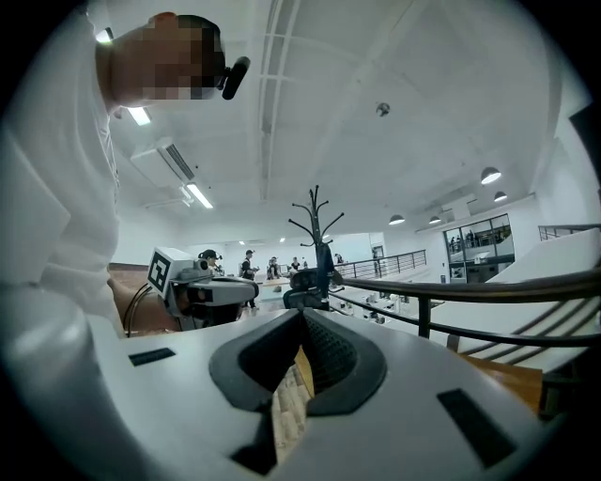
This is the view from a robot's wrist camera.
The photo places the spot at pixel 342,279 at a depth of 0.93 m.
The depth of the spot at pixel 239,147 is 2.37 m.
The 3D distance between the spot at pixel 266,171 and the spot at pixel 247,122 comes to 1.33 m.
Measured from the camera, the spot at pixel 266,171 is 3.12 m away.
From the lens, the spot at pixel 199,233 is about 4.04 m away.
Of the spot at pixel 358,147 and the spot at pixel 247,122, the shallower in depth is the spot at pixel 247,122.
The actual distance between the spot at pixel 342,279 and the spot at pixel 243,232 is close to 4.07 m.
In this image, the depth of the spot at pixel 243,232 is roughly 4.36 m.
